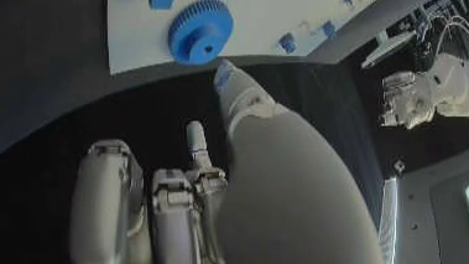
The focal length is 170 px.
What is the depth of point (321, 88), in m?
1.291
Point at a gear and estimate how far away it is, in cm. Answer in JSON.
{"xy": [201, 30], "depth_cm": 11.9}
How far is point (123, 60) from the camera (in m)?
0.114
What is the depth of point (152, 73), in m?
0.165
